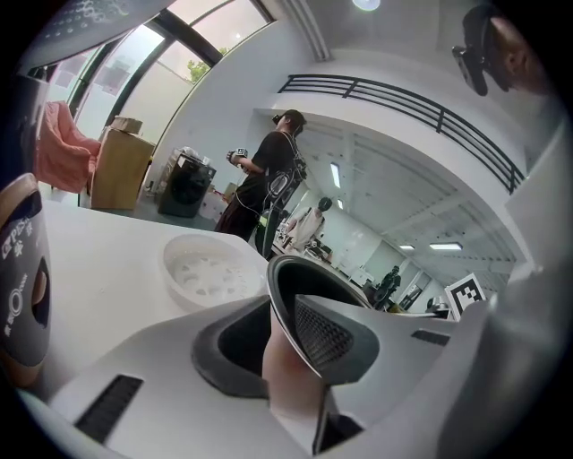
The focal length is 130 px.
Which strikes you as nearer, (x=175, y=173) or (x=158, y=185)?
(x=175, y=173)

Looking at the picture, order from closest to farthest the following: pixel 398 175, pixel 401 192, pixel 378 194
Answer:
pixel 398 175 < pixel 401 192 < pixel 378 194

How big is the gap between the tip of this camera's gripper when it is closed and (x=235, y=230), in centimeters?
101.3

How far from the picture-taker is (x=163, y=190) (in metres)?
1.414

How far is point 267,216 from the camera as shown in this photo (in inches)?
39.45

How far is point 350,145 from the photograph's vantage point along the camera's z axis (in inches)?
79.44

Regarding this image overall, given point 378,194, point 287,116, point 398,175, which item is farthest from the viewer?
point 378,194

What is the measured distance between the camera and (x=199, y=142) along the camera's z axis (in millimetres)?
2009

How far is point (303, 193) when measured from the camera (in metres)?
5.534

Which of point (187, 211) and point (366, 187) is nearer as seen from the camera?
point (187, 211)

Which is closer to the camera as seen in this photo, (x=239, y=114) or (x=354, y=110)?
(x=354, y=110)

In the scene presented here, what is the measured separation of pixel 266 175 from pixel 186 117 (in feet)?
7.132

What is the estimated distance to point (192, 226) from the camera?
179.3 cm

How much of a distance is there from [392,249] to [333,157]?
14.085 feet

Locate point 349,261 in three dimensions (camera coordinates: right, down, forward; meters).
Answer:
(2.771, 1.332, 5.173)

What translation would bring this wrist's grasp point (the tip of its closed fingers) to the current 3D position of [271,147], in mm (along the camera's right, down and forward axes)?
(-85, -640, 774)

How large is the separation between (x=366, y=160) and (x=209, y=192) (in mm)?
3036

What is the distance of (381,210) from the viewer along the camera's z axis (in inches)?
144.14

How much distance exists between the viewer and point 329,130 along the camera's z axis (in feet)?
7.046

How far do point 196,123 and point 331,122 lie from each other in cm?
224.7

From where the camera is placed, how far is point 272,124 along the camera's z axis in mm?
2818

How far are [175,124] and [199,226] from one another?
1784 millimetres

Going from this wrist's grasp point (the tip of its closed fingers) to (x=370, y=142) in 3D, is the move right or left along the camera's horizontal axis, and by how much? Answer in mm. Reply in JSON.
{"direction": "right", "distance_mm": 1429}

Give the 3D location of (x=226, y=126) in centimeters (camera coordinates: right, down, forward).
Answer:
(-111.0, -201.7, 217.7)

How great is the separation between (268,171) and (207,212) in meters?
1.822

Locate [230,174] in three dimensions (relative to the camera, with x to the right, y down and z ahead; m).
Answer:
(-1.218, -1.287, 2.935)
